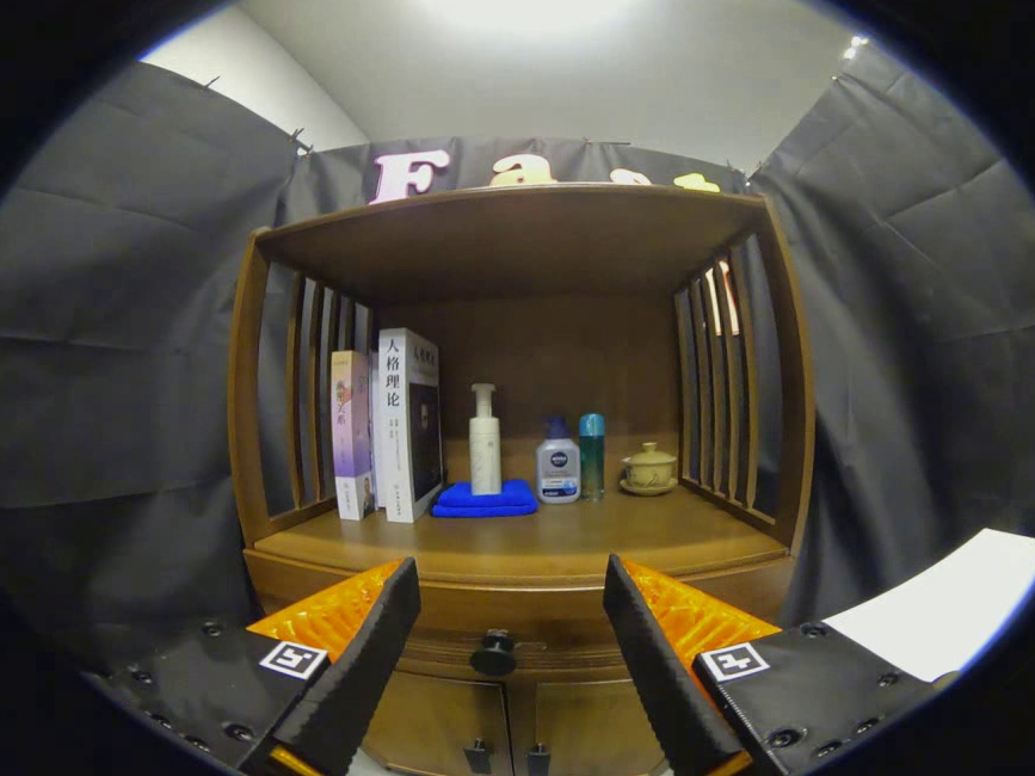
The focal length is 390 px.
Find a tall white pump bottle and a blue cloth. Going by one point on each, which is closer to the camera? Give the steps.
Tall white pump bottle: at (484, 425), depth ≈ 53.7 cm
Blue cloth: at (457, 505), depth ≈ 47.0 cm
Compare the depths: 47.0 < 53.7
Answer: blue cloth
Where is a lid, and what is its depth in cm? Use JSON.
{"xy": [648, 457], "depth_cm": 53.7}
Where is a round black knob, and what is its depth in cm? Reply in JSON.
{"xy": [494, 660], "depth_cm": 25.5}
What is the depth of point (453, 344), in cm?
64.4
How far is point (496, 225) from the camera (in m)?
0.358
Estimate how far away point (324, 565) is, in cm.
30.0
